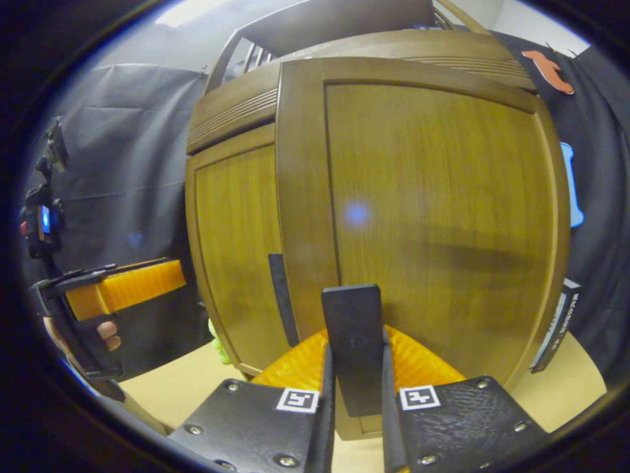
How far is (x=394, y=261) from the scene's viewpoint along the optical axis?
0.426ft

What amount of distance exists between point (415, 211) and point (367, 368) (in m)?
0.11

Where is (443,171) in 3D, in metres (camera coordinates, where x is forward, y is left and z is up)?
(0.113, -0.076, 0.045)

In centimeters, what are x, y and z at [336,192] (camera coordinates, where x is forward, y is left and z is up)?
(13.5, -1.3, 3.1)

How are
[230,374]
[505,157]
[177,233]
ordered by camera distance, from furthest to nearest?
1. [177,233]
2. [230,374]
3. [505,157]

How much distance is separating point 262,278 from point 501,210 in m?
0.29

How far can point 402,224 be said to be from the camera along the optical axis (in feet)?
0.41

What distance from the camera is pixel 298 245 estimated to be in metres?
0.15

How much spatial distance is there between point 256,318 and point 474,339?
1.011 feet

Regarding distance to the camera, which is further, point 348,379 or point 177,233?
point 177,233

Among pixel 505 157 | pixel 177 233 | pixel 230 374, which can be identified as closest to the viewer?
pixel 505 157

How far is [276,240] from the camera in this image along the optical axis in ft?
0.93

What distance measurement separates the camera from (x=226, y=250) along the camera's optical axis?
1.100ft

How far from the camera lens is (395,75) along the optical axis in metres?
0.11

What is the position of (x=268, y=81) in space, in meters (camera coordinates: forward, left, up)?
(0.257, 0.085, 0.262)

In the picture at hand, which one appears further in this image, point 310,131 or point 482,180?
point 310,131

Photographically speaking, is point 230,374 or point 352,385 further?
point 230,374

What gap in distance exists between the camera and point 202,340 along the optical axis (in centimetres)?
79.9

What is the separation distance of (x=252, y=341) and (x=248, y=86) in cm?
49.2

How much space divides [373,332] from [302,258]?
0.07 metres

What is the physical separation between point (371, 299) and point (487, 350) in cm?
12.8

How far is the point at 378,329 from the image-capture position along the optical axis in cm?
10.7

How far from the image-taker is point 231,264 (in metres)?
0.34
